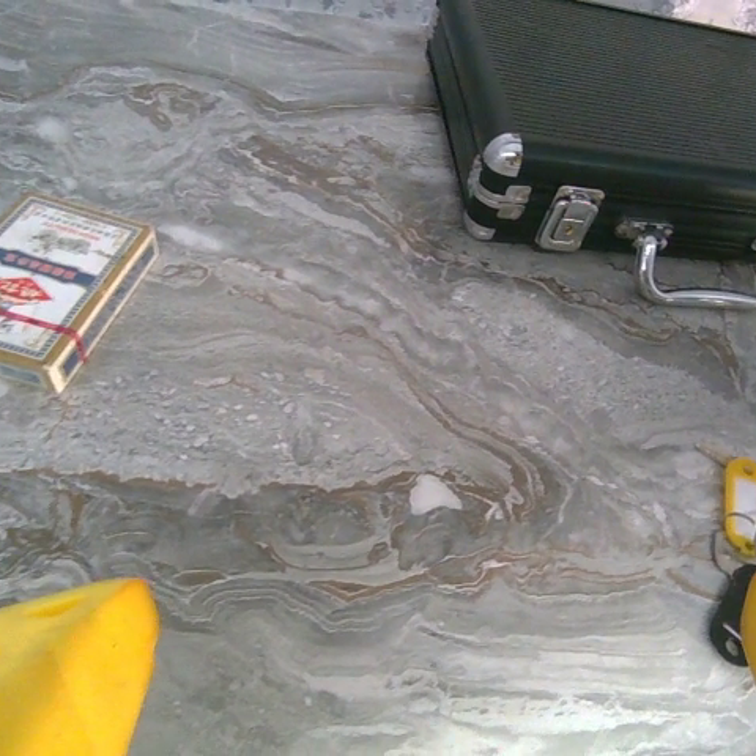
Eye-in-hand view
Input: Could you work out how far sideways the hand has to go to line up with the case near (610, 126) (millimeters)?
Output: 91 to the right
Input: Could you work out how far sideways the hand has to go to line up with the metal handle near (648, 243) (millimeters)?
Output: 114 to the right
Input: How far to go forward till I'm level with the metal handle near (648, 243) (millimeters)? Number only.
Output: 278
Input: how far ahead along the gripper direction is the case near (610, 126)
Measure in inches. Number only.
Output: 11.8
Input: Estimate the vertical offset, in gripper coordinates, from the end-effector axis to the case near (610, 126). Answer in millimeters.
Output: 51 up
